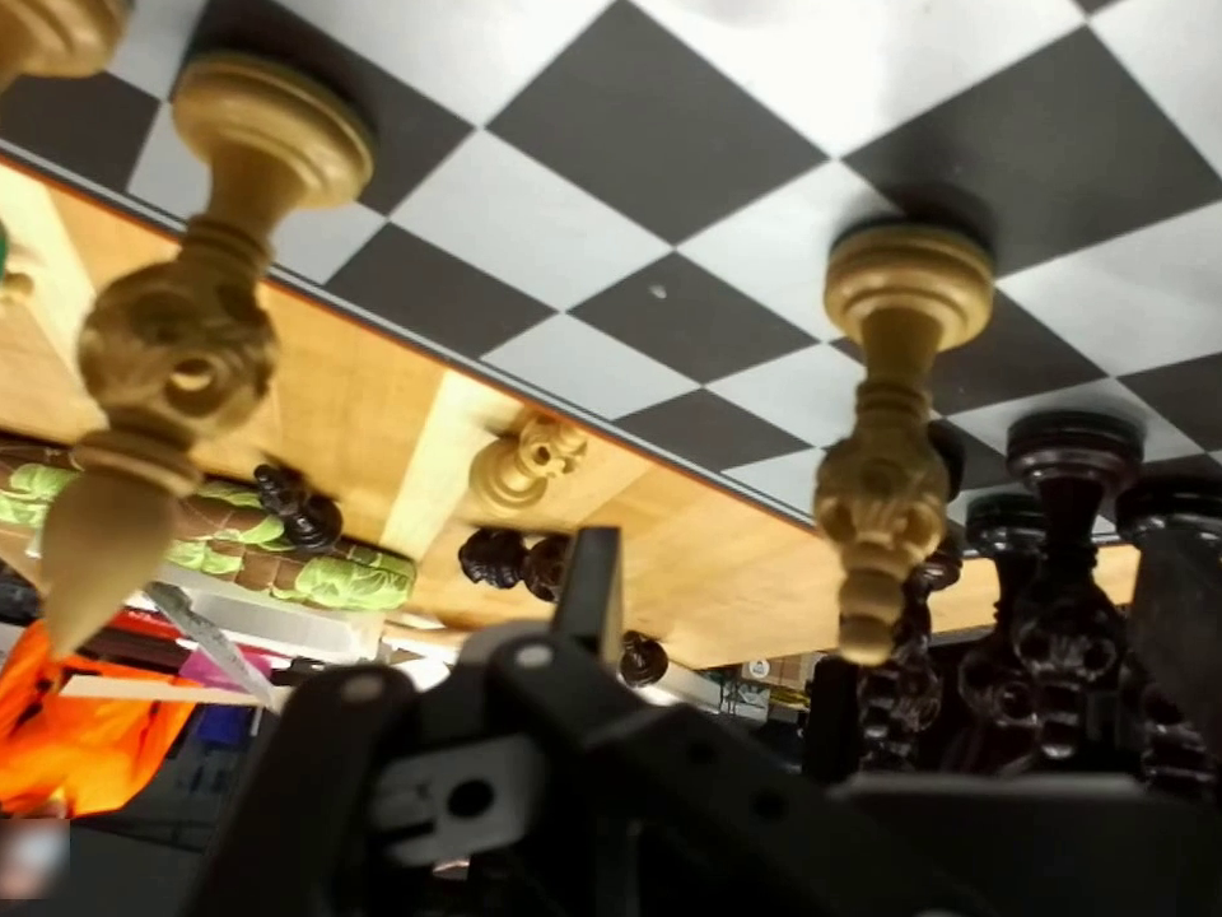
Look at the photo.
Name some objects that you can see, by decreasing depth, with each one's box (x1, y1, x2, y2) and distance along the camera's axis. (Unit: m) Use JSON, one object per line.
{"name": "dark wooden chess piece", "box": [253, 464, 344, 554], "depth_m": 0.458}
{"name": "dark wooden chess piece", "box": [458, 527, 570, 604], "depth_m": 0.453}
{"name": "light wooden chess piece", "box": [470, 416, 587, 515], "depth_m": 0.318}
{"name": "dark wooden chess piece", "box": [857, 424, 965, 771], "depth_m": 0.273}
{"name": "dark wooden chess piece", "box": [947, 494, 1046, 774], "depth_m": 0.247}
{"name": "dark wooden chess piece", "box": [1008, 411, 1142, 760], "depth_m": 0.184}
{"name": "light wooden chess piece", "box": [815, 224, 993, 665], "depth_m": 0.148}
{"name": "light wooden chess piece", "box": [42, 55, 373, 656], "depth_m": 0.126}

